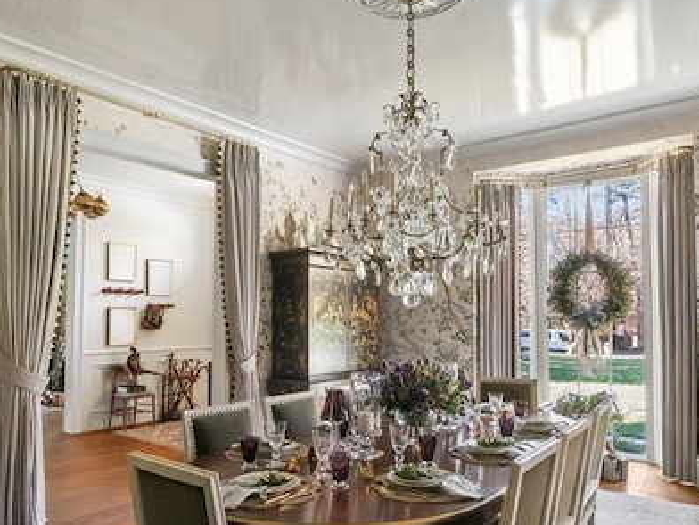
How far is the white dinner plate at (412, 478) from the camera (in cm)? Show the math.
Endpoints: (386, 474), (442, 479)
Physical span ≈ 20.7 cm
Span in pixels = √((442 - 386)² + (479 - 474)²) = 56 px
Focal length ≈ 530 px
Depth = focal length × physical span / span in pixels = 530 × 20.7 / 56 = 195.9 cm
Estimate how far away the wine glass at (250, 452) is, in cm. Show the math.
Endpoints: (249, 435), (249, 469)
Physical span ≈ 14.3 cm
Span in pixels = 469 - 435 = 34 px
Depth = focal length × physical span / span in pixels = 530 × 14.3 / 34 = 222.9 cm
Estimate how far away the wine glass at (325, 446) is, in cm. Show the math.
Endpoints: (324, 421), (324, 478)
Physical span ≈ 24.0 cm
Span in pixels = 478 - 421 = 57 px
Depth = focal length × physical span / span in pixels = 530 × 24.0 / 57 = 223.2 cm
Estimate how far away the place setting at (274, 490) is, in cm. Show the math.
Endpoints: (220, 490), (316, 487)
Physical span ≈ 34.3 cm
Span in pixels = √((316 - 220)² + (490 - 487)²) = 96 px
Depth = focal length × physical span / span in pixels = 530 × 34.3 / 96 = 189.4 cm
